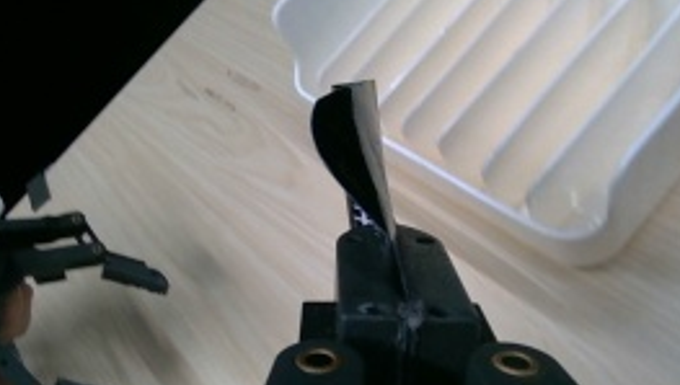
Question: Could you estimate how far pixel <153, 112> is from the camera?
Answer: 20.4 in.

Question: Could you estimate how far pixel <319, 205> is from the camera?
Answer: 14.8 in.

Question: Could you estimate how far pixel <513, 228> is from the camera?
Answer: 11.1 in.

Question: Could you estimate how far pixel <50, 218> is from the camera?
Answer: 12.8 in.

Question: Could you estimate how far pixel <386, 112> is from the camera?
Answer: 12.1 in.

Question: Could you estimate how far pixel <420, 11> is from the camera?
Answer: 13.3 in.

